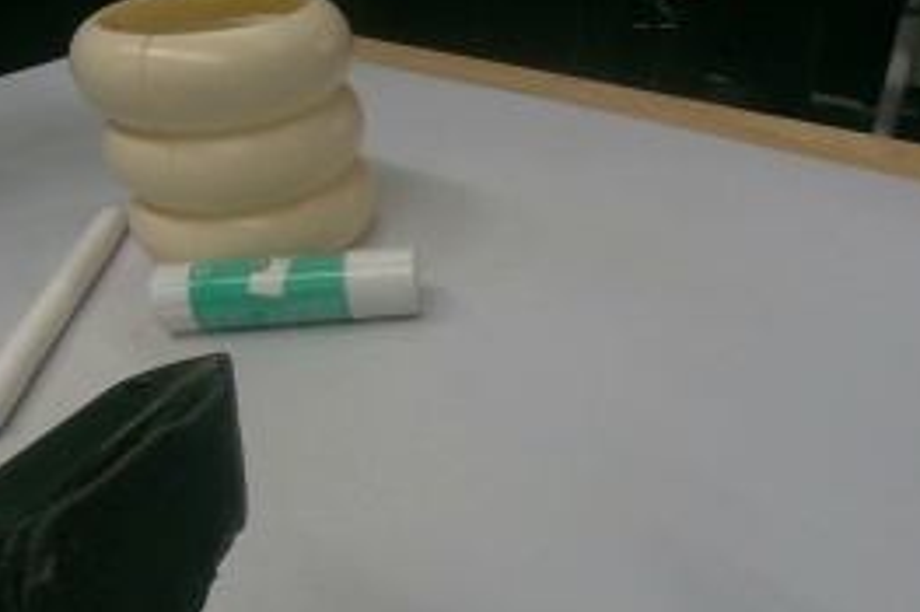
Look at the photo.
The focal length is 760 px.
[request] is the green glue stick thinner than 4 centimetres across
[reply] yes
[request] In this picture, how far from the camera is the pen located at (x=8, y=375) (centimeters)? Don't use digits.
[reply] twenty-five centimetres
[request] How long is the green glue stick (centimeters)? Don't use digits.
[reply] nine centimetres
